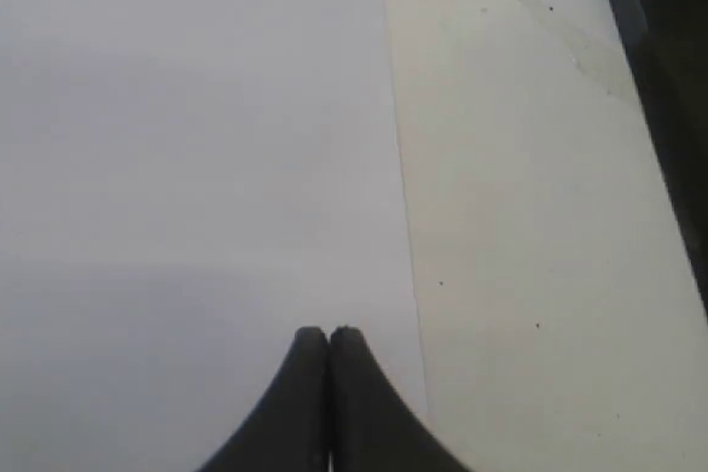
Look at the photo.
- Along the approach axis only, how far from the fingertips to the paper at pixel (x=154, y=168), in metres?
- Approx. 0.051 metres.
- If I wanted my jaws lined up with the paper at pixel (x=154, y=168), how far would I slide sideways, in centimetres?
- Probably 4.6 centimetres to the left.
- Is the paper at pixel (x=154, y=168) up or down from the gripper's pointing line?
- Shift up.
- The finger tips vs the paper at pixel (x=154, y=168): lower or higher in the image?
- In the image, the finger tips appear lower than the paper at pixel (x=154, y=168).
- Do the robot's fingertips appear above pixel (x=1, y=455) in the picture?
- Yes.
